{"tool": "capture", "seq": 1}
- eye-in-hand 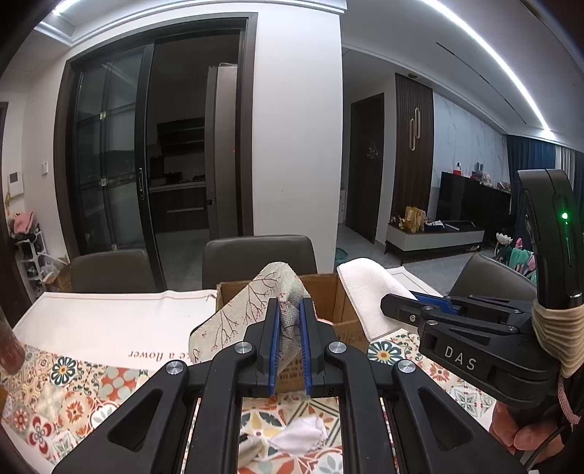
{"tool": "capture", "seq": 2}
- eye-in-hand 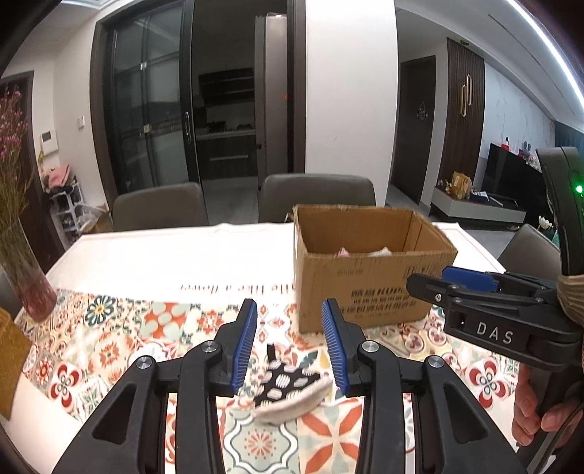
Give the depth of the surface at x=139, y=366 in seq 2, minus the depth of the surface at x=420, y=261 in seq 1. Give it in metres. -2.44 m
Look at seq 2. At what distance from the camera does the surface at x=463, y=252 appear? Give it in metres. 0.53 m
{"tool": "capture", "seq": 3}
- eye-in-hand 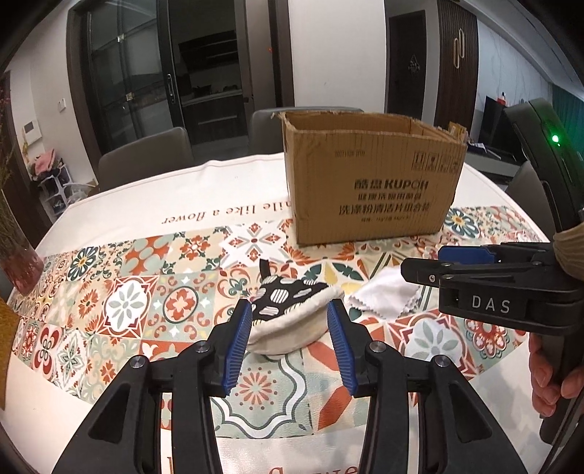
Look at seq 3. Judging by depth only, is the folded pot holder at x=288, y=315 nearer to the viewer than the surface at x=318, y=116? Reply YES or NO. YES
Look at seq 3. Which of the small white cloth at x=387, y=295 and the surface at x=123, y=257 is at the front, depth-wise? The small white cloth at x=387, y=295
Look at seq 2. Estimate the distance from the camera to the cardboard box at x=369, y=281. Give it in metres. 0.28 m
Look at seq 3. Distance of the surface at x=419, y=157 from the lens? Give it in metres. 0.21 m
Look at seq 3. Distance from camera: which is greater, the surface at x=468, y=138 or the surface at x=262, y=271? The surface at x=468, y=138
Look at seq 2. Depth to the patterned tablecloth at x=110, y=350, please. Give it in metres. 0.28 m
